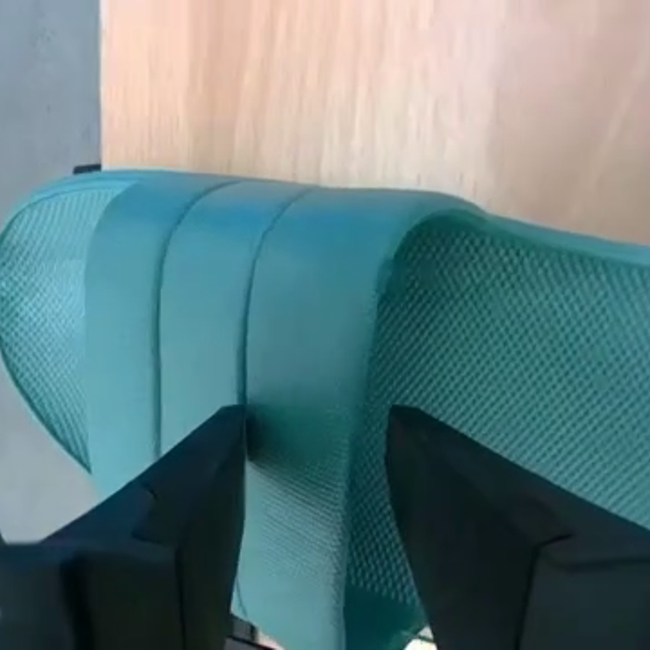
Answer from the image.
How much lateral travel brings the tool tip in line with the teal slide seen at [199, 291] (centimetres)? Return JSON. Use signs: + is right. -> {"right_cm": -2.3}
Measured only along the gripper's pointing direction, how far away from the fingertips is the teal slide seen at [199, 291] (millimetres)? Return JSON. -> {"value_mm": 14}
